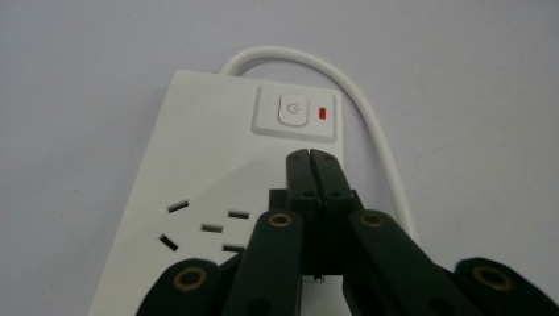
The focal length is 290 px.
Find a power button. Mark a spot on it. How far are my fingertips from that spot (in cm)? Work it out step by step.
Where the fingertips would meet: at (304, 177), depth ≈ 11.4 cm
Power button: at (294, 111), depth ≈ 13.3 cm
Forward = object depth − fingertip depth = 13.3 − 11.4 = 1.9 cm
Right of the fingertips ≈ -0.3 cm
Down from the fingertips ≈ -2.9 cm
Distance = √(forward² + right² + down²) = √(1.9² + (-0.3)² + (-2.9)²) = 3.5 cm
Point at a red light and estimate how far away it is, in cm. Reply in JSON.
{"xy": [322, 113], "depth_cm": 13.5}
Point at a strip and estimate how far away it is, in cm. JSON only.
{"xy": [198, 152], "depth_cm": 12.1}
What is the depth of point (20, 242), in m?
0.121
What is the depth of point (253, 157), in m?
0.122
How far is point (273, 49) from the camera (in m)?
0.177
